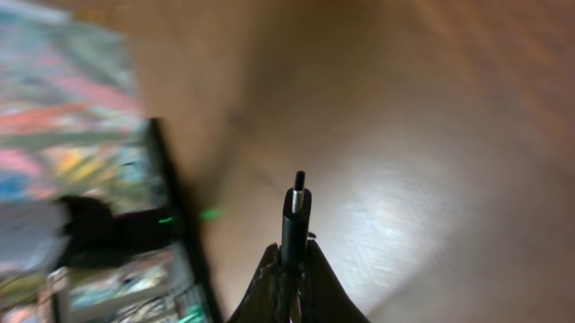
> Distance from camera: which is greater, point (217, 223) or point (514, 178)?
point (217, 223)
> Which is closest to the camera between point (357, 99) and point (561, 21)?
point (561, 21)
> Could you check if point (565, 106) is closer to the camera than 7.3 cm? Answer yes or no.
No
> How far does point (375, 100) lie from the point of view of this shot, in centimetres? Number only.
23.1
